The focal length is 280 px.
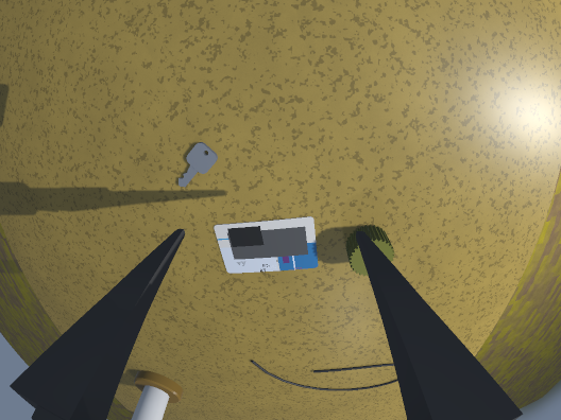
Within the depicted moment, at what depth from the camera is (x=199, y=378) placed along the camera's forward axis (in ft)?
1.223

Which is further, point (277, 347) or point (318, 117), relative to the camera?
point (277, 347)

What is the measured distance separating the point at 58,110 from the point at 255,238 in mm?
227

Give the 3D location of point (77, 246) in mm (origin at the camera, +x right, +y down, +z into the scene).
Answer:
(-241, 49, 267)

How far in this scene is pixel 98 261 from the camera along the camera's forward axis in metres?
0.273

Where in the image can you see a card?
(268, 245)

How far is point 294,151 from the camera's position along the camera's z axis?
0.202 metres

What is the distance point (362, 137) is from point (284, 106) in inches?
2.45

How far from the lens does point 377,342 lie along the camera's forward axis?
30.2cm

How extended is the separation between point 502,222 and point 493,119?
10.9 centimetres

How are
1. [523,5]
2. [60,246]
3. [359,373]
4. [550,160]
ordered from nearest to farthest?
[523,5], [550,160], [60,246], [359,373]

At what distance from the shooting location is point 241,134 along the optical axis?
199 mm

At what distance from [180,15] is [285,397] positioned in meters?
0.508

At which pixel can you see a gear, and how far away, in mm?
(376, 238), 208 mm

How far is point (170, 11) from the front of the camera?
15.6 cm

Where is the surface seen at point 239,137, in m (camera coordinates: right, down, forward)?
(-0.031, -0.054, 0.200)

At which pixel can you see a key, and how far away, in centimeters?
[198, 162], 20.8 centimeters

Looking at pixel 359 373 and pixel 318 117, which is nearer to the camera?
pixel 318 117

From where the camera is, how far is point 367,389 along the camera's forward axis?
1.201 ft

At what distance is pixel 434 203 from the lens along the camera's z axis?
0.703 ft
